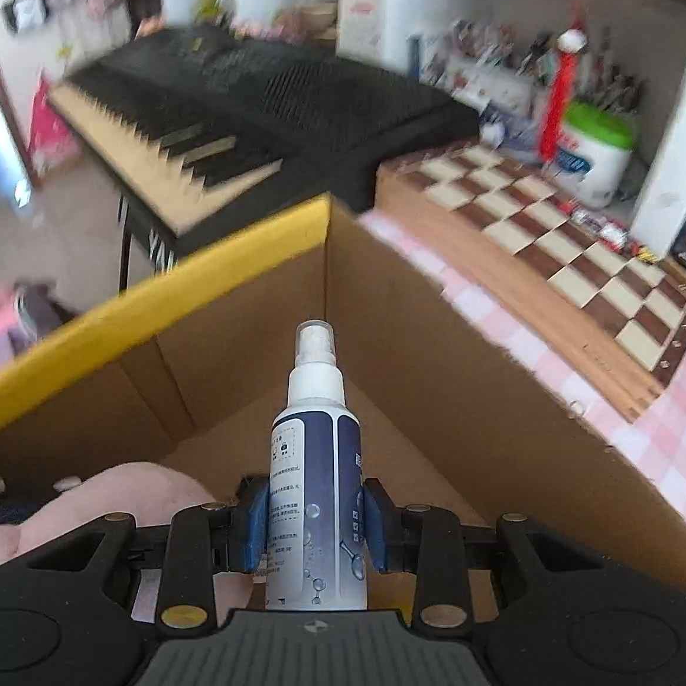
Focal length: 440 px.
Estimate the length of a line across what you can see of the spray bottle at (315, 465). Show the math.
Actual size ≈ 2.8 cm
Edges: (270, 465), (360, 465)
Apparent size = 360 - 270 = 90 px
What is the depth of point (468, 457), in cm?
20.0
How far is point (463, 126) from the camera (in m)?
0.391
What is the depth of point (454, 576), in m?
0.066
